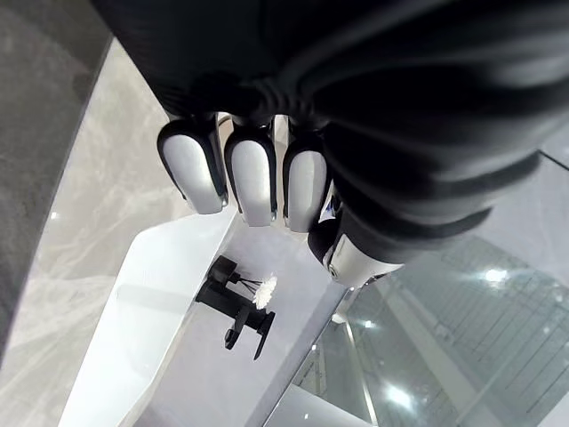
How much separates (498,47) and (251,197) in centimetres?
8.0

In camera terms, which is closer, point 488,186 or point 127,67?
point 488,186

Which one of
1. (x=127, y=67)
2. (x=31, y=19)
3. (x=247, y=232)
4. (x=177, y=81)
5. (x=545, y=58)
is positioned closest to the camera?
(x=545, y=58)

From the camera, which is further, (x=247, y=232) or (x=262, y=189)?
(x=247, y=232)

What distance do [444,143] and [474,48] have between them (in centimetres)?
1.4

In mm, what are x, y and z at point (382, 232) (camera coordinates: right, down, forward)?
(22, 2, 64)

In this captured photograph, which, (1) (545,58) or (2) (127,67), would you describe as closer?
(1) (545,58)

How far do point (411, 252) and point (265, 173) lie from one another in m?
0.054

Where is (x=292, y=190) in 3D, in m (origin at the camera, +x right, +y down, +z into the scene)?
(0.000, -0.012, 0.096)

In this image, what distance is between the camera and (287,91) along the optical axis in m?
0.066

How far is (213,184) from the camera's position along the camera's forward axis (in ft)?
0.322

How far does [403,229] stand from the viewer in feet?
0.204

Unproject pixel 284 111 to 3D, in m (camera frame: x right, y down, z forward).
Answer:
(-0.002, -0.032, 0.074)

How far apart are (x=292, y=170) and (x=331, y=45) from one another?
43 mm

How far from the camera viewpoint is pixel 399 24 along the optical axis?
0.042 meters

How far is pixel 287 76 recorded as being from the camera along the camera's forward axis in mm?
62

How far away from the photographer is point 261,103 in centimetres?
7.2

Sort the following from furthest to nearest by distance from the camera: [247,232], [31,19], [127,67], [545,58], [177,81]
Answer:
[247,232] > [127,67] > [31,19] > [177,81] > [545,58]

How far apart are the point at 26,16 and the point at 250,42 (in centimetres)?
10.2

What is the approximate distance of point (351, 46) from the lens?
0.156 ft

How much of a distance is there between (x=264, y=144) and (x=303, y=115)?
17 millimetres

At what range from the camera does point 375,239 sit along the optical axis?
0.226ft

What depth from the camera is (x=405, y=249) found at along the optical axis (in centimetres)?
6.7
